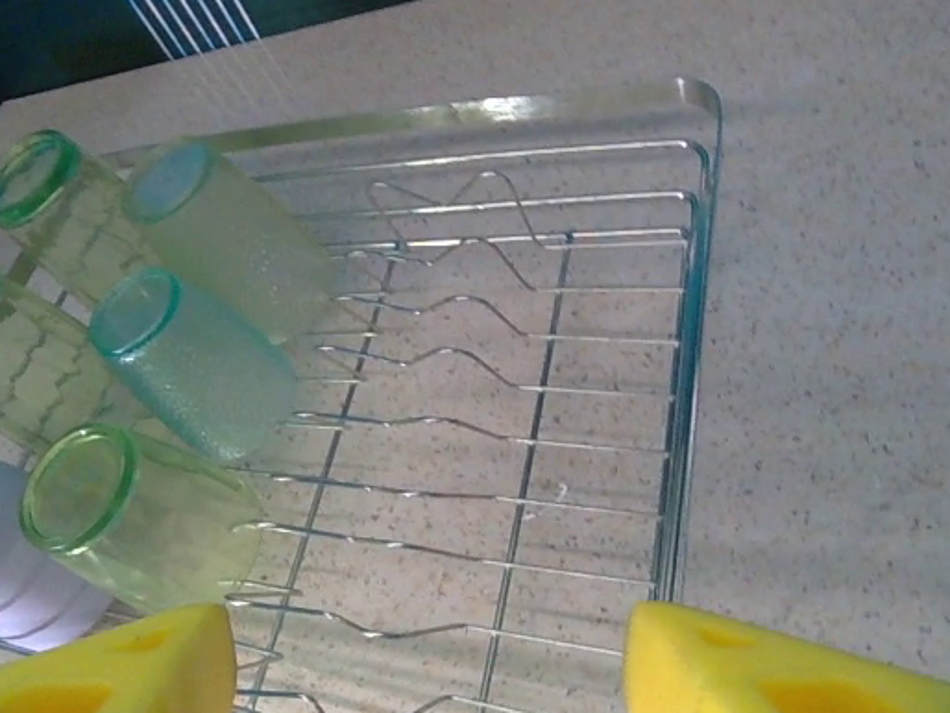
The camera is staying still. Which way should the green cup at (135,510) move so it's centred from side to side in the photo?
right
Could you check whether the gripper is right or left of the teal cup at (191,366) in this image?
right
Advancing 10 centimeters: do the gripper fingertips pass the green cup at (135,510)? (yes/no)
no
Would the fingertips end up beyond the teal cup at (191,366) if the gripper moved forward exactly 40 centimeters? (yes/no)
yes
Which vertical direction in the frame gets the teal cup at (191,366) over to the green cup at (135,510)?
down
